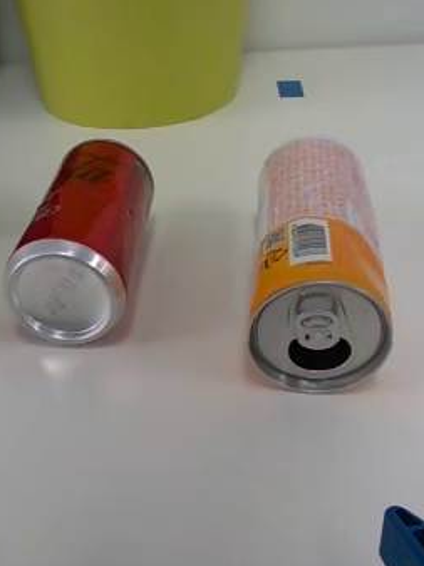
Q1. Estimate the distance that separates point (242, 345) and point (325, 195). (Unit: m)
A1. about 0.072 meters

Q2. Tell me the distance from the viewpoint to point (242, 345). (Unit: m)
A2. about 0.285 meters

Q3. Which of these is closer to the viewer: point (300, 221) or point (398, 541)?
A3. point (398, 541)

